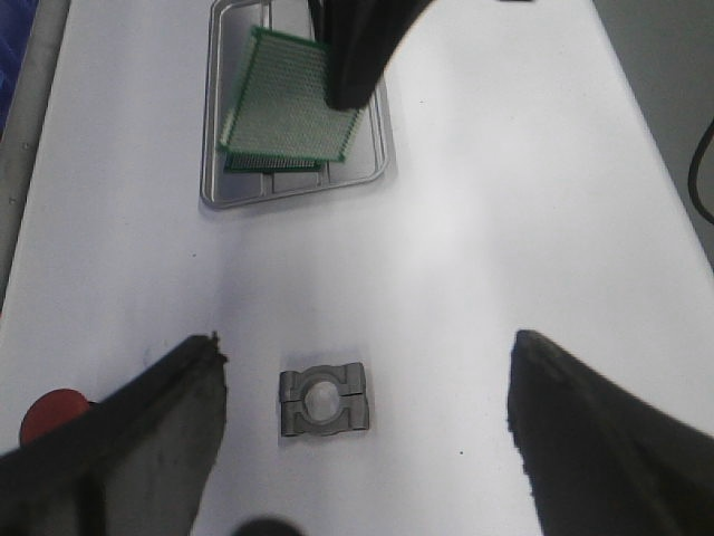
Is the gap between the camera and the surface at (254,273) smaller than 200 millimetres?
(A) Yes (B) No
B
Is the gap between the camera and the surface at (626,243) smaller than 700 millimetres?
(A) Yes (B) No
A
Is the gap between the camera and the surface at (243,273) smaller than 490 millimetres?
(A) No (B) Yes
B
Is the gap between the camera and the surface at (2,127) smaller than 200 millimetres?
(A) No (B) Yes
A
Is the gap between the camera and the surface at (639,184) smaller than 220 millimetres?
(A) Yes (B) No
B
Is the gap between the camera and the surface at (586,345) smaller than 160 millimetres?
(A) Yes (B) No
B
